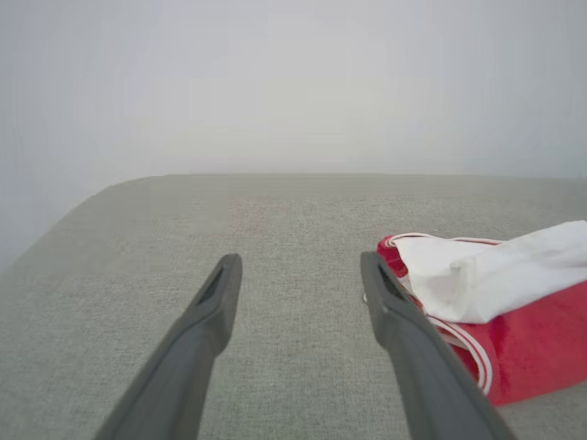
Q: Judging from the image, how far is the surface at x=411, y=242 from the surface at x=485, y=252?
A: Approx. 0.049 m.
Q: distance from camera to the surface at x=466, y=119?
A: Approx. 0.567 m.
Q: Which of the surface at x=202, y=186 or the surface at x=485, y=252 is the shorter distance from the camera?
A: The surface at x=485, y=252.
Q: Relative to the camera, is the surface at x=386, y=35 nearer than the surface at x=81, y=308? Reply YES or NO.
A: NO.
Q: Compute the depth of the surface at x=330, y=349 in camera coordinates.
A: Approx. 0.207 m.
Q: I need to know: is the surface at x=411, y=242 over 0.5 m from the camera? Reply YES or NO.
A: NO.
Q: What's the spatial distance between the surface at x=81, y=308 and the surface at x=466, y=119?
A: Approx. 0.662 m.
